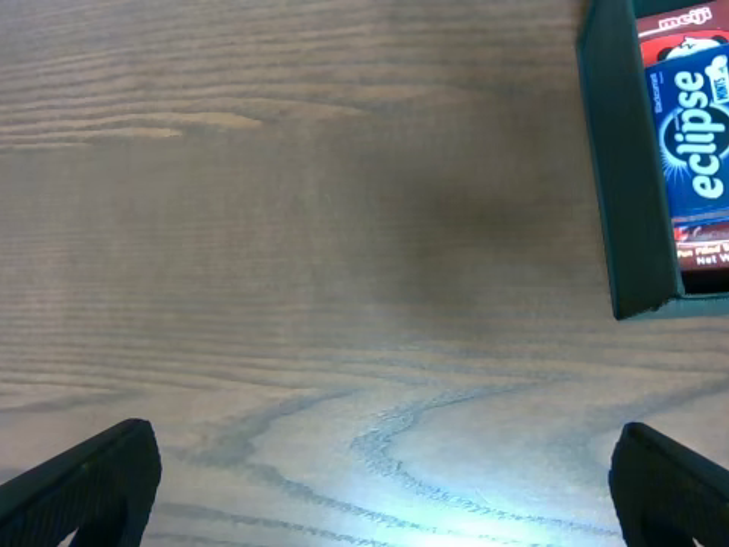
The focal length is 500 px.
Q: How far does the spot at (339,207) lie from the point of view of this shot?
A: 32.2 centimetres
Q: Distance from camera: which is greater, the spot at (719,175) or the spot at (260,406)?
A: The spot at (260,406)
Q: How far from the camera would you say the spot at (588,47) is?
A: 29.3 centimetres
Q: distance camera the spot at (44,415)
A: 33.5 centimetres
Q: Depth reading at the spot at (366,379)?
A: 29.7 centimetres
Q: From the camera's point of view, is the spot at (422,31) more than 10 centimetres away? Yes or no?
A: Yes
